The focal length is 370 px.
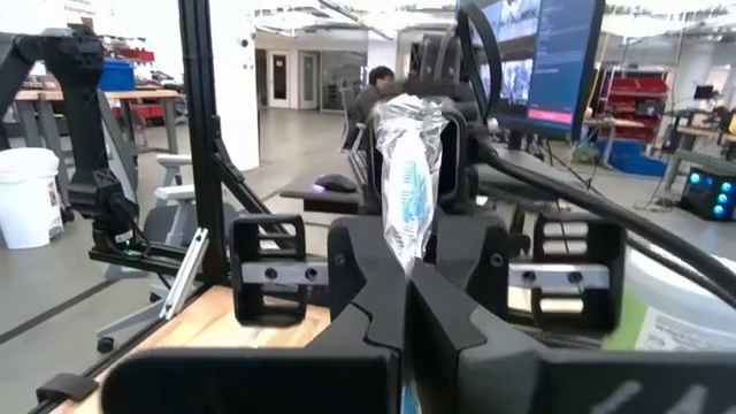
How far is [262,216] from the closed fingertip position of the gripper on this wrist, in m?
0.100

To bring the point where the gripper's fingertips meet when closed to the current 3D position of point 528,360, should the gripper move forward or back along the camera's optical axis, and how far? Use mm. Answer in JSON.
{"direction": "back", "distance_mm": 71}

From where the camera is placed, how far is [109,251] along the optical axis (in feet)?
2.327

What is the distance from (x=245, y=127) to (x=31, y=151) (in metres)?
1.893

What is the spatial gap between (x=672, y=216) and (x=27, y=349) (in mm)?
4921

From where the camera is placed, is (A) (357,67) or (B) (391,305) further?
(A) (357,67)

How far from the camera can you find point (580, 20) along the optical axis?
0.697 m

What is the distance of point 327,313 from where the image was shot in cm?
60.0

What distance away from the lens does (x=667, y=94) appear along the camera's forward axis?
15.827 ft

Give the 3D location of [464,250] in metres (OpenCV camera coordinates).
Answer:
(0.040, 0.018, 0.154)

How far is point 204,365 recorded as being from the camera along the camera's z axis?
0.034 metres

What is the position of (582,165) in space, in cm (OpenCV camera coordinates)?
(304.3, -60.5, 526.8)

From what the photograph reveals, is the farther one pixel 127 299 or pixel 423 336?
pixel 127 299

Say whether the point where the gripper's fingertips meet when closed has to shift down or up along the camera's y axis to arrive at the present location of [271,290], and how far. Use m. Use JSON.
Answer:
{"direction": "down", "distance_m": 0.025}

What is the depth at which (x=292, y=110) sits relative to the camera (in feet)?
17.472

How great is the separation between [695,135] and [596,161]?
1.125 metres

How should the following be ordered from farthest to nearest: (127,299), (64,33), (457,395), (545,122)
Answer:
(127,299), (545,122), (64,33), (457,395)

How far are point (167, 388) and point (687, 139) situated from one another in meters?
6.012

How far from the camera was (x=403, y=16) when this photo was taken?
4910 mm

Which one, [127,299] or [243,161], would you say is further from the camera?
[243,161]

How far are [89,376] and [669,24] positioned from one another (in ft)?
21.021

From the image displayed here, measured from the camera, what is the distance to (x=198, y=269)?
2.128 ft

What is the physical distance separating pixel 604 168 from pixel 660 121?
86.1cm

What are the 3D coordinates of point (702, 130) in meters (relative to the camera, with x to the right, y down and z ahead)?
(3.736, -0.862, 4.138)

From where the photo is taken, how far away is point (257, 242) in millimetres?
193

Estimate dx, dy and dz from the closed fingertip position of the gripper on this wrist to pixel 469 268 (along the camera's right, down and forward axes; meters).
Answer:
(0.030, 0.006, 0.041)

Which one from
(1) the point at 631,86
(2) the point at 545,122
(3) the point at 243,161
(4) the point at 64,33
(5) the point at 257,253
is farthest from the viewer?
(1) the point at 631,86
